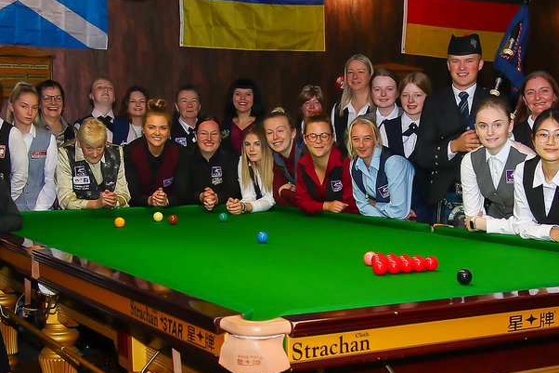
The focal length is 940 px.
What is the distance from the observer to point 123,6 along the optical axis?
7.96 meters

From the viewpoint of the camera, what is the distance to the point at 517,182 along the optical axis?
4087mm

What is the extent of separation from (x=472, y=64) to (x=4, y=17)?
12.6 feet

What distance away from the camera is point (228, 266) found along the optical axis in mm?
3418

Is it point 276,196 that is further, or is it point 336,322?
point 276,196

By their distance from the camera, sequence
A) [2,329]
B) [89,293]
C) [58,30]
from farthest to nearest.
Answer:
1. [58,30]
2. [2,329]
3. [89,293]

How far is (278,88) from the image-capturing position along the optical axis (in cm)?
861

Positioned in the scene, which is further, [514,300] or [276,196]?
[276,196]

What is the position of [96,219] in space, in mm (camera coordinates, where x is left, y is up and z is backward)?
(994, -182, -5244)

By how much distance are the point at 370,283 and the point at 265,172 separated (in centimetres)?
289

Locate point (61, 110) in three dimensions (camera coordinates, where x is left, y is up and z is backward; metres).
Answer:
(1.44, 0.50, -6.47)

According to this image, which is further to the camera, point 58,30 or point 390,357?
point 58,30

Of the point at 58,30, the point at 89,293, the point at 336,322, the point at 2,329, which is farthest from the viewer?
the point at 58,30

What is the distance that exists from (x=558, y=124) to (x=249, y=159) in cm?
241

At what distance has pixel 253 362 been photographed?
2303 mm

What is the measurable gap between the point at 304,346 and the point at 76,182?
3.61 meters

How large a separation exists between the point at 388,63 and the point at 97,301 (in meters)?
6.38

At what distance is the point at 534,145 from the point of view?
158 inches

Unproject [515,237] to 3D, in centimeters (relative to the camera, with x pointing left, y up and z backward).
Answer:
(-96, -21, -374)

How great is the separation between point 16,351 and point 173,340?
2.98 meters

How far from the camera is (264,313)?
245 centimetres

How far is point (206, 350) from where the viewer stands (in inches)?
98.5

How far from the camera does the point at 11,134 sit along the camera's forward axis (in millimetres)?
5659
